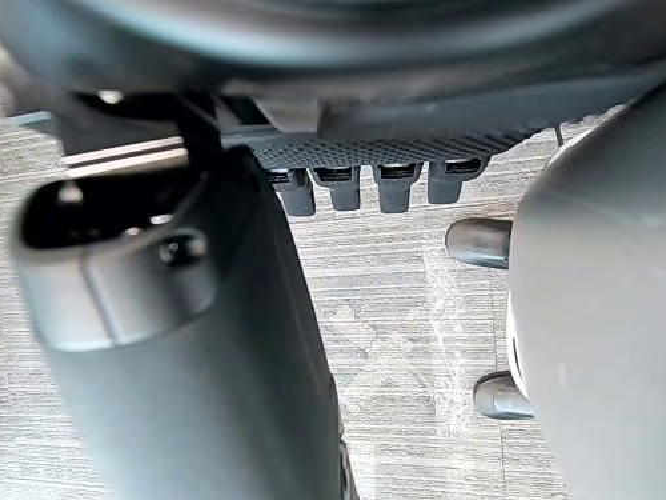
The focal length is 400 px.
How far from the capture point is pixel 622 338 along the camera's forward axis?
0.062 meters

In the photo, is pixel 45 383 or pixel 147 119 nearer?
pixel 147 119

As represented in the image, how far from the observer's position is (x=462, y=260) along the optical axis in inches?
22.29

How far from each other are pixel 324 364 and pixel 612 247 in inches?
2.20

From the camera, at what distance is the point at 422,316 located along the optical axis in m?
0.608

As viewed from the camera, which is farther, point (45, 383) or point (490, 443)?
point (45, 383)

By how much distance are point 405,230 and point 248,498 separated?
56.5 centimetres

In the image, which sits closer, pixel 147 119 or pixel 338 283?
pixel 147 119

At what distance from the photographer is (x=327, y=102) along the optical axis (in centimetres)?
5.8

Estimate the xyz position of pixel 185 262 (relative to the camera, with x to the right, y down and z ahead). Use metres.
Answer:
(-0.018, 0.002, 0.051)

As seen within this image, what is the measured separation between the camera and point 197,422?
5.6cm

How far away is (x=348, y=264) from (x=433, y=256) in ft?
0.438

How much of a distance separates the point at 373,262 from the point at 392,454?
11.97 inches

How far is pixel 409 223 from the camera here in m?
0.608

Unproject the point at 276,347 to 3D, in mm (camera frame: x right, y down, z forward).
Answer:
(-8, 15, 62)

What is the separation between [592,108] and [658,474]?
59 millimetres

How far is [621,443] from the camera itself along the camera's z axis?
6.6 cm

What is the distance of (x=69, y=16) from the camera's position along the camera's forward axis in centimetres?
4.8

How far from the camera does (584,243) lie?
0.220 ft

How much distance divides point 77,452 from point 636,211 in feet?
3.226

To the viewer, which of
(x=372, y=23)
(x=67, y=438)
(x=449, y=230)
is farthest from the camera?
(x=67, y=438)

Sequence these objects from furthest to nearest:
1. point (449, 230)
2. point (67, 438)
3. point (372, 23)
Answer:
point (67, 438) → point (449, 230) → point (372, 23)

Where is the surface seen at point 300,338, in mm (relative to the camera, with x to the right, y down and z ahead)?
(-5, 15, 69)
